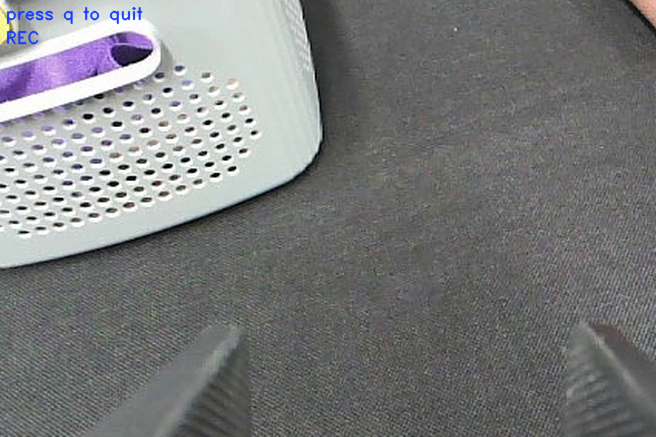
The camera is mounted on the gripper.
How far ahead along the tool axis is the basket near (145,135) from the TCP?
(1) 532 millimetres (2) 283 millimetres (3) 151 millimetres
2

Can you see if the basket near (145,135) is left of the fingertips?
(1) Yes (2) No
1

